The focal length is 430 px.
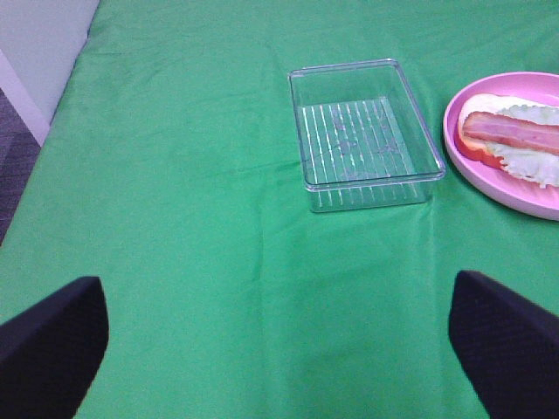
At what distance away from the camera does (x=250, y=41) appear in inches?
25.58

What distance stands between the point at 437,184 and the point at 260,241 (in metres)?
0.19

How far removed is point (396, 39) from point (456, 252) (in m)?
0.35

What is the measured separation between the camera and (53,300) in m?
0.10

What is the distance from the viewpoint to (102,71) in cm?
62.4

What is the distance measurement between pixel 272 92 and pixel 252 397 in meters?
0.37

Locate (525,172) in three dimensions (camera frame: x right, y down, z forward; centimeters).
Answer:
(24.2, -1.8, 42.6)

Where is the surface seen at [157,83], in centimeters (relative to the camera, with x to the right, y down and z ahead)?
(-16.6, -14.8, 59.8)

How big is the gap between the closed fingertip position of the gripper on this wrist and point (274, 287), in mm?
278

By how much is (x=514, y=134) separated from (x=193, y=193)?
341 mm

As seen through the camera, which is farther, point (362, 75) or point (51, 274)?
point (362, 75)

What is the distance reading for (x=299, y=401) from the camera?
0.33 m

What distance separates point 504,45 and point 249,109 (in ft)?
1.20

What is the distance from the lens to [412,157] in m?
0.47

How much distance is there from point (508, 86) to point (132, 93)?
1.558ft

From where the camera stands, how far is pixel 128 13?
722 mm

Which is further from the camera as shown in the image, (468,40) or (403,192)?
(468,40)

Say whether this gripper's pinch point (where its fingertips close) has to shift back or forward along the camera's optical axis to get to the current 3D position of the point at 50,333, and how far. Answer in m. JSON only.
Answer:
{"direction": "back", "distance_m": 0.028}

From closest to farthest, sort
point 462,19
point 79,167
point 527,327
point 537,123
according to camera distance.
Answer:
point 527,327 → point 537,123 → point 79,167 → point 462,19

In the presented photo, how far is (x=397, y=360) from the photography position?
34.6 cm

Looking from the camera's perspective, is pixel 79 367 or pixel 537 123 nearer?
pixel 79 367

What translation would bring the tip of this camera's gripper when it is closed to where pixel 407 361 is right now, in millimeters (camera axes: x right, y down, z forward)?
(103, 105, 225)

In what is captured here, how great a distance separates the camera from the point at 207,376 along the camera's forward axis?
348mm

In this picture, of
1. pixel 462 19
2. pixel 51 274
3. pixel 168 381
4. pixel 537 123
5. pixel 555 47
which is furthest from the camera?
pixel 462 19

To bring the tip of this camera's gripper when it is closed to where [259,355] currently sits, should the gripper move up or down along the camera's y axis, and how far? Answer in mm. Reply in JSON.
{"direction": "down", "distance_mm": 104}

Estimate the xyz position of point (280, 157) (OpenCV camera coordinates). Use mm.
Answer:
(4, -38, 495)

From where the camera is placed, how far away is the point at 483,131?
454 mm
